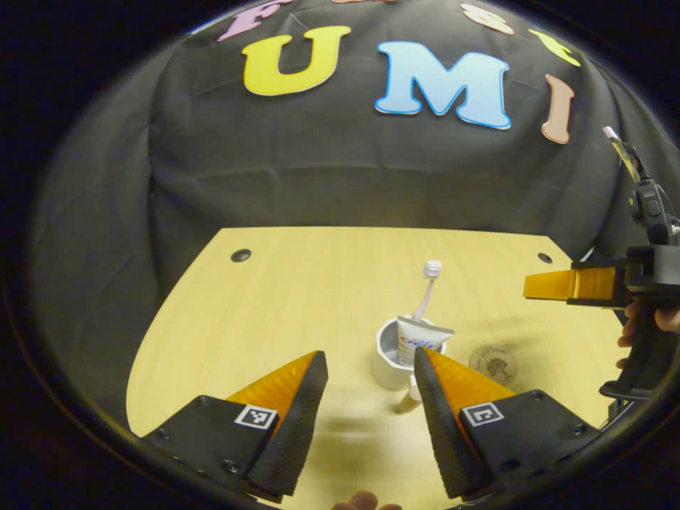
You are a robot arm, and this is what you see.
**Which is the more distant of the spot at (491, 137) and the spot at (293, 337)?
(1) the spot at (491, 137)
(2) the spot at (293, 337)**
(1) the spot at (491, 137)

**distance camera the spot at (328, 246)
(1) 36.3 inches
(2) 54.2 inches
(3) 24.4 inches**
(3) 24.4 inches

**If you measured straight from the spot at (219, 345) to the spot at (293, 337) with a ruler, what would you get?
(1) 1.5 inches
(2) 2.9 inches
(3) 5.9 inches**
(3) 5.9 inches

**From where this photo was taken, how far away is the spot at (379, 422)?
(1) 4.2 inches
(2) 8.8 inches
(3) 18.5 inches**
(2) 8.8 inches

**depth from camera for the spot at (282, 313)
(1) 7.9 inches
(2) 16.4 inches**
(2) 16.4 inches

**The spot at (401, 90): how much farther than the spot at (219, 345)?
(1) 4.5 inches
(2) 2.1 inches
(3) 9.3 inches**
(1) 4.5 inches

**Tell me how far it is between the spot at (282, 313) and the spot at (379, 422).
(1) 11.1 inches
(2) 1.9 inches
(3) 6.2 inches
(4) 3.4 inches**
(1) 11.1 inches

